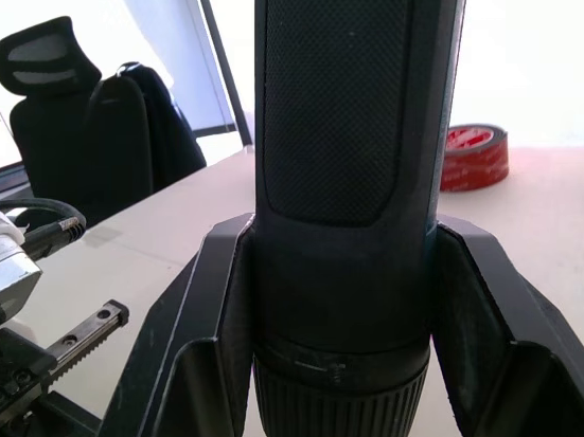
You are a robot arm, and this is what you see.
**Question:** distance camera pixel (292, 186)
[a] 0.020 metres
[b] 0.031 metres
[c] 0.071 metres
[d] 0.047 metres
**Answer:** c

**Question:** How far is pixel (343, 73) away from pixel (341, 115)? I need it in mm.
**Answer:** 6 millimetres.

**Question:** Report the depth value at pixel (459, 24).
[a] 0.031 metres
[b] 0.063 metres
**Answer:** b

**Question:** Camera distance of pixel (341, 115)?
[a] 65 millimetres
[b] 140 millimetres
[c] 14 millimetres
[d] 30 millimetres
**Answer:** a

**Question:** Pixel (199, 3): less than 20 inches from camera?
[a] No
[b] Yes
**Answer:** a

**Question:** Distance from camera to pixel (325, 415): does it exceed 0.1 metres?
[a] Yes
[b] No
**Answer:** b

